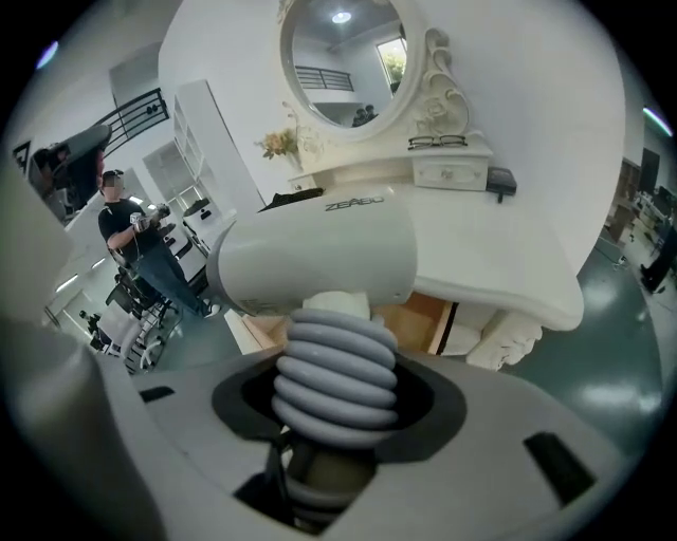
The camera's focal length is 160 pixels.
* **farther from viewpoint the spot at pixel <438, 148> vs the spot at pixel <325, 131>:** The spot at pixel <325, 131>.
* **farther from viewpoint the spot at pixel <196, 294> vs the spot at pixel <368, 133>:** The spot at pixel <196, 294>.
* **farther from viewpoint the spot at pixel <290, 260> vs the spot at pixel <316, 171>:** The spot at pixel <316, 171>.
